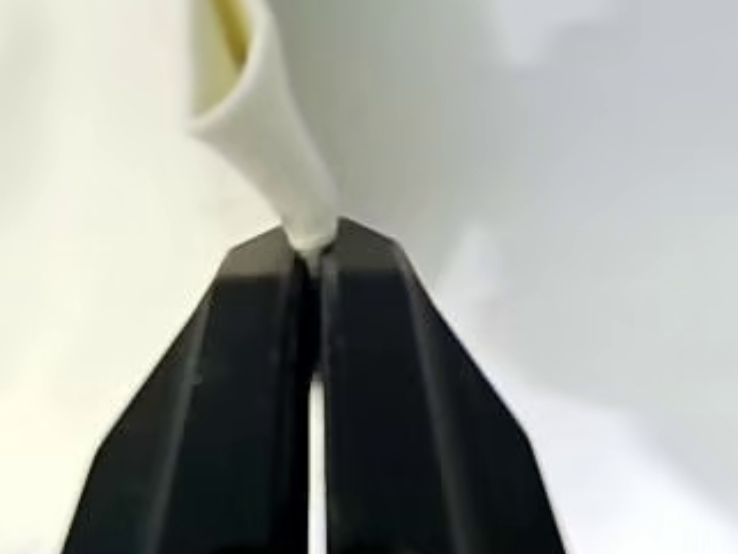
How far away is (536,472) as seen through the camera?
6.4 cm

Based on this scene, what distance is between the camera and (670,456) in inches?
5.13

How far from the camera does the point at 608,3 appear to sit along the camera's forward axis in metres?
0.10

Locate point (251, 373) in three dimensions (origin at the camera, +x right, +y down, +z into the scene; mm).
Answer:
(-11, 9, 66)

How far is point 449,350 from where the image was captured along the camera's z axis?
0.230ft

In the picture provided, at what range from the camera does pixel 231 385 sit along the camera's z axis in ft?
0.21

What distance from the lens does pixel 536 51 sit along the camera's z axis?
0.347 ft

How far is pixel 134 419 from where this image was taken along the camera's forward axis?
0.07m

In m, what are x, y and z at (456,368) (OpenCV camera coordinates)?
(0.009, 0.009, 0.069)

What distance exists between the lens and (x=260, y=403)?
6.4 cm

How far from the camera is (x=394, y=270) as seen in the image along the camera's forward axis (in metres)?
0.08
